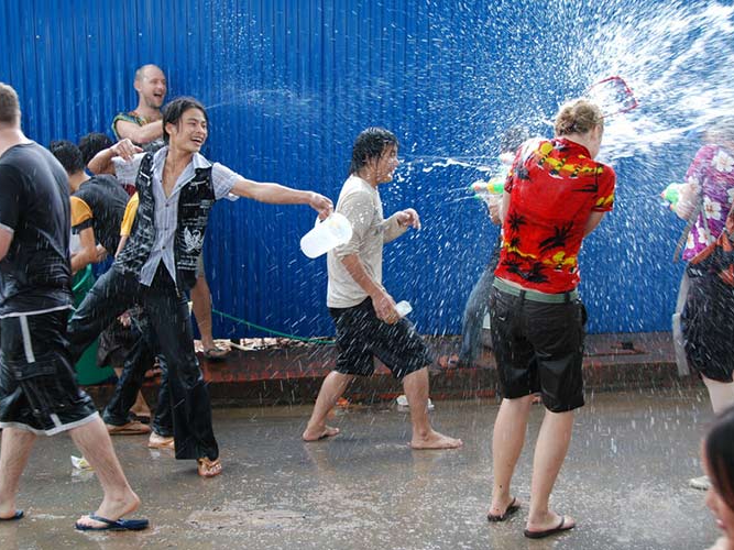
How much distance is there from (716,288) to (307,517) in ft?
7.46

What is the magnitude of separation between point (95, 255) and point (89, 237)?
134mm

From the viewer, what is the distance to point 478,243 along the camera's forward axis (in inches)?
317

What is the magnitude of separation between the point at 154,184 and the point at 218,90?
3.17 metres

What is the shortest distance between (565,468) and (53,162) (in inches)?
120

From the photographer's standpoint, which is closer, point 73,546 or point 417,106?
point 73,546

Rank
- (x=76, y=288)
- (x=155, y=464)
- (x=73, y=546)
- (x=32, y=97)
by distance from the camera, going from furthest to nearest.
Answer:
(x=32, y=97) → (x=76, y=288) → (x=155, y=464) → (x=73, y=546)

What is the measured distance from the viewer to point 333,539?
412cm

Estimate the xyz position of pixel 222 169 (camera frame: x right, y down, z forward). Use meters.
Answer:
(-0.74, -0.54, 4.86)

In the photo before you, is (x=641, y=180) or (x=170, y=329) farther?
(x=641, y=180)

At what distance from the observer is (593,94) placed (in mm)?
6439

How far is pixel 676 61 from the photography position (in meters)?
8.12

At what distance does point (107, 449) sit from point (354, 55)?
4633mm

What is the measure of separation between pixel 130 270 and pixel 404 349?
160 cm

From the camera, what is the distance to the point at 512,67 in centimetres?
797

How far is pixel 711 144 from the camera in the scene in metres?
4.70

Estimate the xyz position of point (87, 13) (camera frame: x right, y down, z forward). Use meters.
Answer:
(-2.27, -2.13, 7.65)

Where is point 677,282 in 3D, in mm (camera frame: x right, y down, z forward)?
(2739, 63, 8359)

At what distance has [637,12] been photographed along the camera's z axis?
824 cm

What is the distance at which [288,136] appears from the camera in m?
7.84

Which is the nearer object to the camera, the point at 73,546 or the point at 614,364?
the point at 73,546

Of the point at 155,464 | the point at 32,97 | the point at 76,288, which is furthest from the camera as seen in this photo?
the point at 32,97

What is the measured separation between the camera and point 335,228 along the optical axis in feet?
16.7
